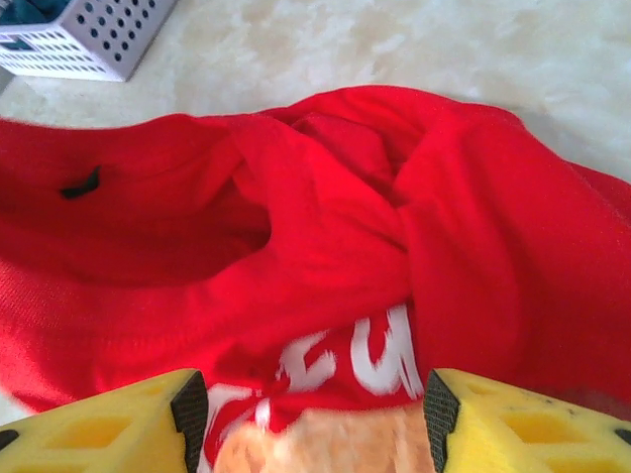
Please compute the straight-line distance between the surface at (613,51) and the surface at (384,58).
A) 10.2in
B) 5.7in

B) 5.7in

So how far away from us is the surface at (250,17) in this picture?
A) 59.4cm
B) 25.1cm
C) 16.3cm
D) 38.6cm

D) 38.6cm

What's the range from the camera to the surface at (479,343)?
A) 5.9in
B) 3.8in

A) 5.9in

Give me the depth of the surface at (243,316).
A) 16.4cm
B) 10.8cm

A) 16.4cm

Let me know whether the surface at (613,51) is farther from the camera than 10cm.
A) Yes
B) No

A) Yes

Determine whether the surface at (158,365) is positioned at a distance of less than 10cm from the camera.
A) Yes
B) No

B) No

